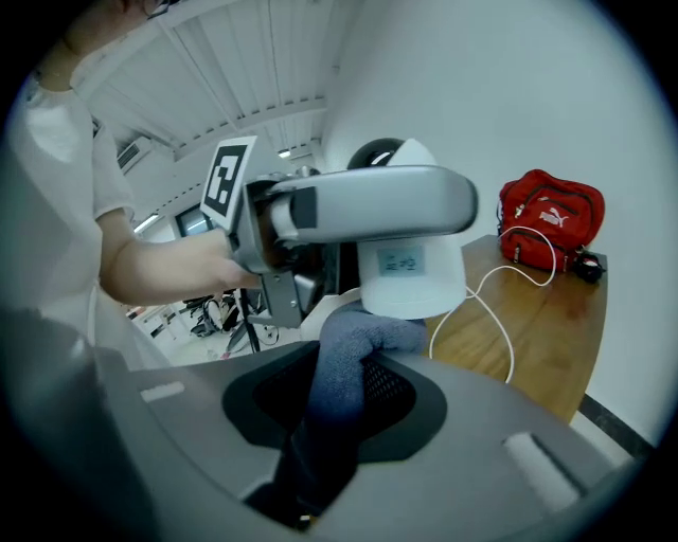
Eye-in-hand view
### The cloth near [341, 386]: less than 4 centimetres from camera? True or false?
False.

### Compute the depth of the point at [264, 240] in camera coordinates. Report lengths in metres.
Approximately 0.110 metres.

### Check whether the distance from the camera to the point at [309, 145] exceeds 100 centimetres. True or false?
True.

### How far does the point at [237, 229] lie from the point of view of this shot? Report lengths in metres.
Approximately 0.106 metres.

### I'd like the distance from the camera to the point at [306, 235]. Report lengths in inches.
Approximately 3.6 inches.

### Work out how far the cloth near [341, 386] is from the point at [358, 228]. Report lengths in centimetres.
Approximately 7.5 centimetres.

